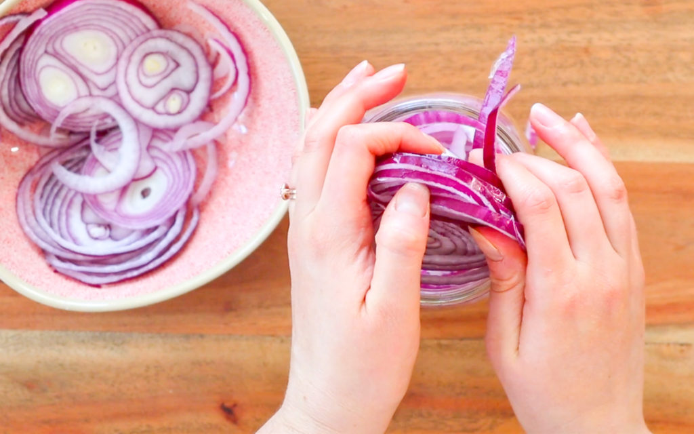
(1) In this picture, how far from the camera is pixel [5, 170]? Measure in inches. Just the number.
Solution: 18.5
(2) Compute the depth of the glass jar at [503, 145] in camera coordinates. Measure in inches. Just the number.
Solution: 16.2
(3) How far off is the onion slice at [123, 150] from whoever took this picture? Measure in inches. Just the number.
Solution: 18.7
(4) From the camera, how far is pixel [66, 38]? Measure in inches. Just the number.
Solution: 18.2
